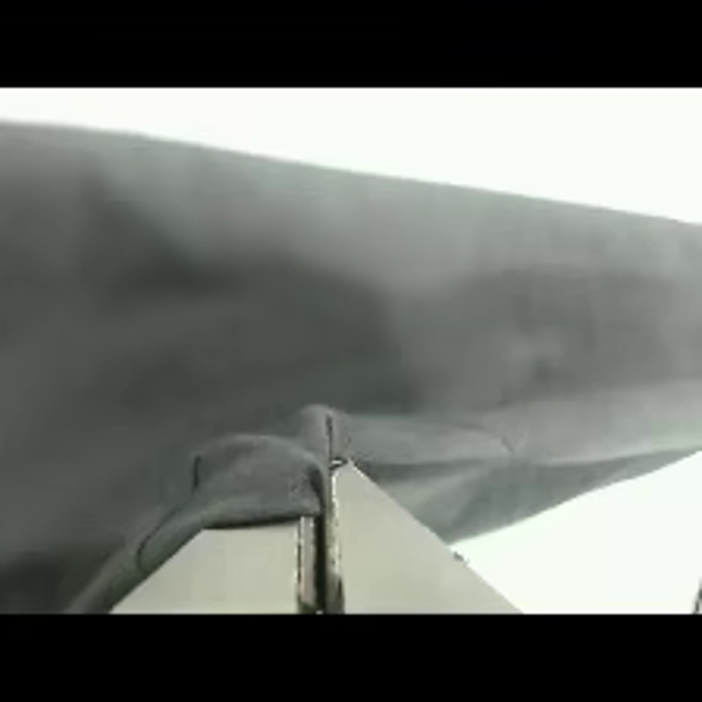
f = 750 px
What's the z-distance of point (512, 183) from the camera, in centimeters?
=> I'd say 37.2 centimeters.
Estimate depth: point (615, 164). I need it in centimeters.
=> It's about 43.8 centimeters away.
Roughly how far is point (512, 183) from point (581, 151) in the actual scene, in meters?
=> I get 0.065 meters.
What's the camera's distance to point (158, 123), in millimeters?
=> About 237 millimeters.
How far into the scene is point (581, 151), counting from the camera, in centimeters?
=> About 41.0 centimeters from the camera.
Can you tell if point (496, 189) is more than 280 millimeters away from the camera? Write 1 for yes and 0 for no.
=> 1
